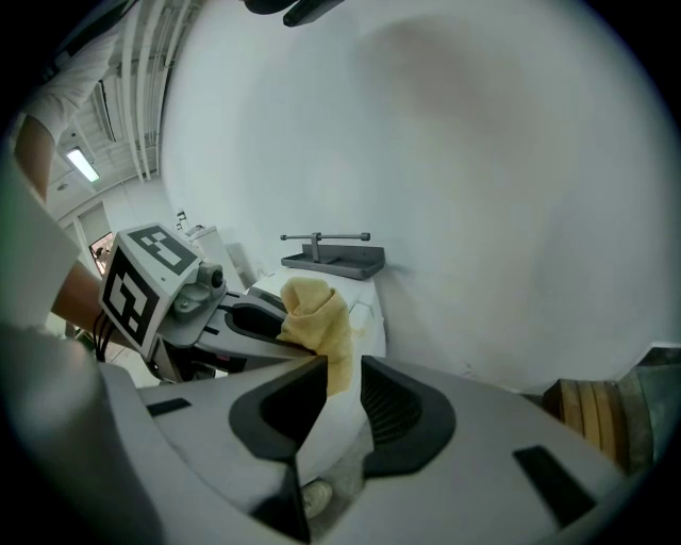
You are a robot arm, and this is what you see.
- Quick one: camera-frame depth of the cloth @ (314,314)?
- 13.0 cm
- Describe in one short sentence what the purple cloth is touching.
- The cloth is yellow, not purple, and it is touching the other gripper.
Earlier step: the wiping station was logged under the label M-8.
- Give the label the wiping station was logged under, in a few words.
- Label M-8
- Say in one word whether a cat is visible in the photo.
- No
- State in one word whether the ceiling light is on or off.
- On
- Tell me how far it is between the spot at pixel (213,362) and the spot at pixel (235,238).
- 91.6 cm
